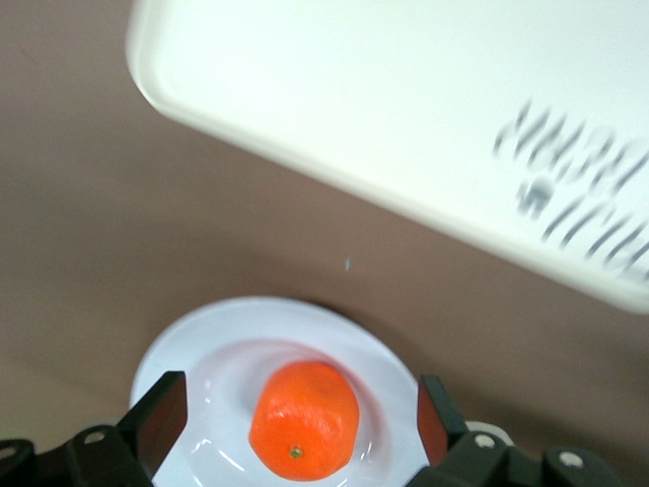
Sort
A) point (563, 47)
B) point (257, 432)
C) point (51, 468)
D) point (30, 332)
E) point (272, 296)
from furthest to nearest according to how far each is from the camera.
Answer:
point (30, 332) → point (272, 296) → point (257, 432) → point (563, 47) → point (51, 468)

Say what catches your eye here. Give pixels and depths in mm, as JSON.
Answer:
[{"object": "orange", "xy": [304, 420], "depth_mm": 245}, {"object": "white plate", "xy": [203, 346], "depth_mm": 277}]

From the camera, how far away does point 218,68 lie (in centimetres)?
25.1

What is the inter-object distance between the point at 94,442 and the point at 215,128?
20.5cm

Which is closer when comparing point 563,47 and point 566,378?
point 563,47

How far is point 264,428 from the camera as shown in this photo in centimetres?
25.2

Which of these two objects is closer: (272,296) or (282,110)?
(282,110)

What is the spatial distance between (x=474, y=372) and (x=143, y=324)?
0.250 m

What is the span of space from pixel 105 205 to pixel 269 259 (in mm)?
130

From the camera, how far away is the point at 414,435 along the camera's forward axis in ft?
0.872

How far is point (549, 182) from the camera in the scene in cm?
23.2

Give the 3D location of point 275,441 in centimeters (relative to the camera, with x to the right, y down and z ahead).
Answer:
(-3.3, 12.3, 24.9)

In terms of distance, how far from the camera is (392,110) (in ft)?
0.781

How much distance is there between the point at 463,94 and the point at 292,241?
0.464ft

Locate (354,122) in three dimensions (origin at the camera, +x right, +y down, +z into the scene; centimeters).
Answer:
(1.7, -7.8, 24.3)

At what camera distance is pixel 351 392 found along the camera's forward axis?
0.271 meters

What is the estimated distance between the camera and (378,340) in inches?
10.95

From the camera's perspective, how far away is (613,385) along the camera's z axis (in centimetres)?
25.5
